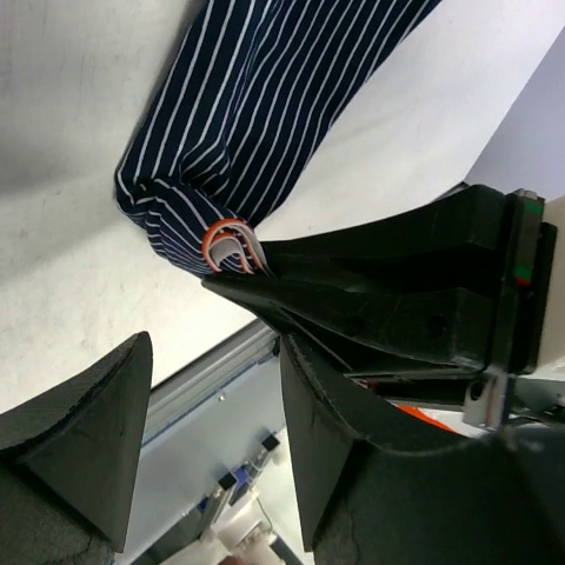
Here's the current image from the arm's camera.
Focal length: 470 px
am I lined up on the garment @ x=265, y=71 to within 22 millimeters
No
What's the depth to the garment?
Approx. 192 millimeters
